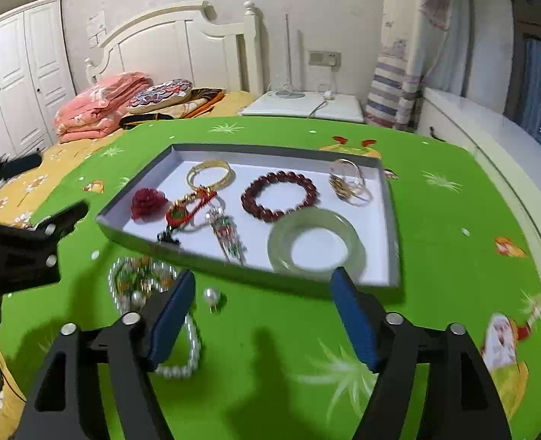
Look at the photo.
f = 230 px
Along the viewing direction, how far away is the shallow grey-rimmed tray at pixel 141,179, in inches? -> 10.5 in
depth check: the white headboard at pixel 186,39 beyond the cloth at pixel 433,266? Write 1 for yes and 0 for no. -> 1
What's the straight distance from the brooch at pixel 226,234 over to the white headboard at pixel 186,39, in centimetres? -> 144.1 cm
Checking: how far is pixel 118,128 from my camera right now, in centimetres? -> 106.4 cm
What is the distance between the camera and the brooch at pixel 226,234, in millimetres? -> 211 mm
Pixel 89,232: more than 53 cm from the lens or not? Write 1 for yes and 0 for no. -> 0
